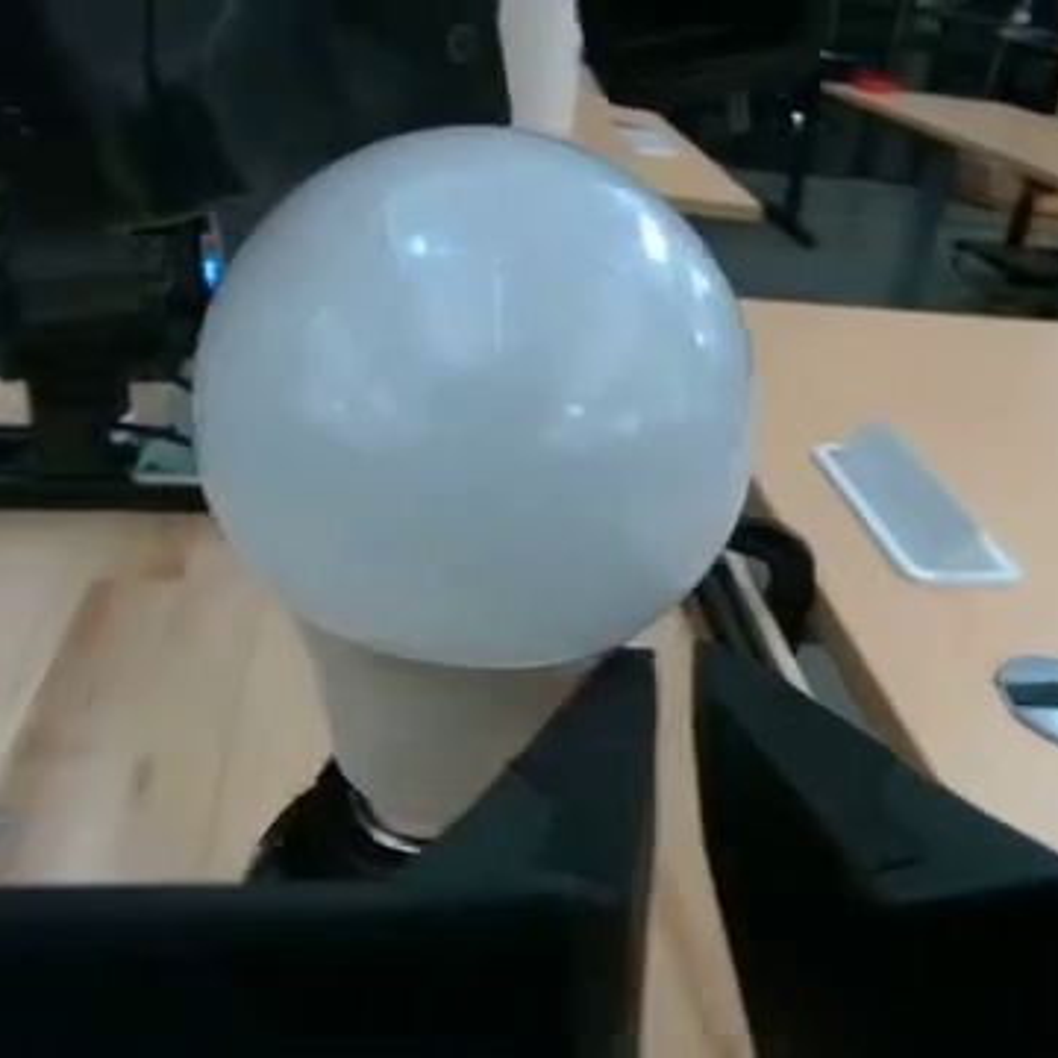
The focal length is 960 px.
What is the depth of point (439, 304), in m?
0.09
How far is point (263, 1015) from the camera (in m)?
0.03
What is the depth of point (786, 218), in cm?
374.7
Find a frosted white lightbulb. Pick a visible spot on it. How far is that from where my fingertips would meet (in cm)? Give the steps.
Where the fingertips would meet: at (697, 683), depth ~ 10.9 cm
Frosted white lightbulb: at (468, 398), depth ~ 8.6 cm
Ahead = object depth - fingertip depth = 8.6 - 10.9 = -2.3 cm
Right of the fingertips ~ -2.3 cm
Down from the fingertips ~ -3.0 cm
Total distance = sqrt(ahead**2 + right**2 + down**2) = sqrt((-2.3)**2 + (-2.3)**2 + (-3.0)**2) = 4.4 cm
